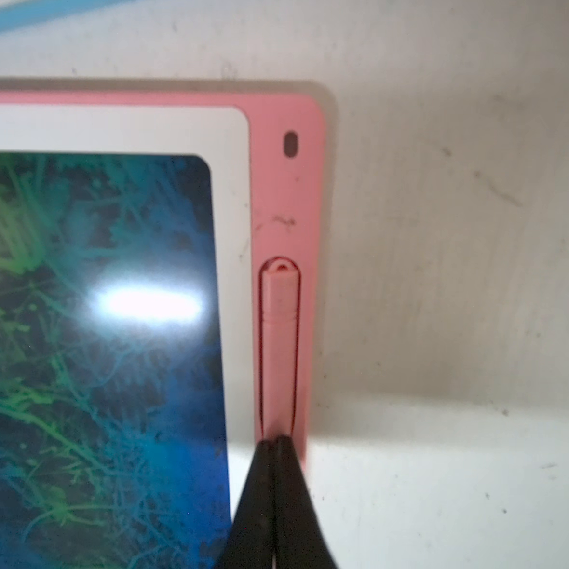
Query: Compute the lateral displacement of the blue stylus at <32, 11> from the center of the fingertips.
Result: Left: 4.4 centimetres
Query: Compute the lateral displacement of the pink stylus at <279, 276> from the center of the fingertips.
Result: Right: 0.3 centimetres
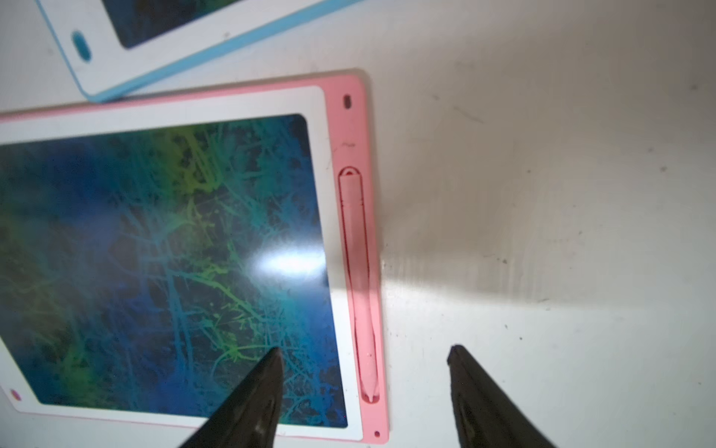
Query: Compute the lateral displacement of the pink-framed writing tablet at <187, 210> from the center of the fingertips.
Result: Left: 8.2 centimetres
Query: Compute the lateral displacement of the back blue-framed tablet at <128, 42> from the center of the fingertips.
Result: Left: 9.3 centimetres
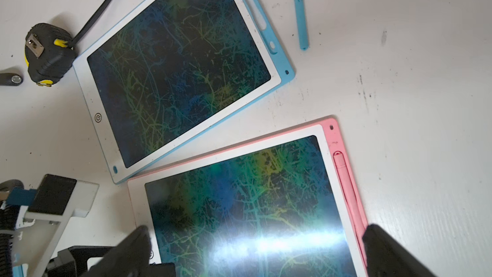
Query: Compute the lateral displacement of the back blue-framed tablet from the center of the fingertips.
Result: Left: 7.7 centimetres
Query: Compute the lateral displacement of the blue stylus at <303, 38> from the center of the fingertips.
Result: Right: 5.5 centimetres
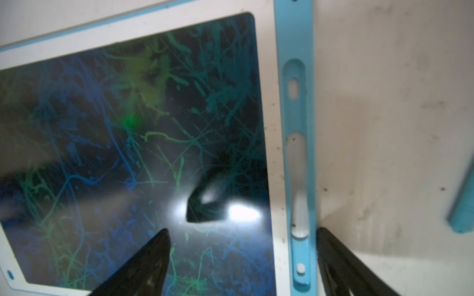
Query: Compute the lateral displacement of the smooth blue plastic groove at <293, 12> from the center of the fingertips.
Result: Right: 2.4 centimetres
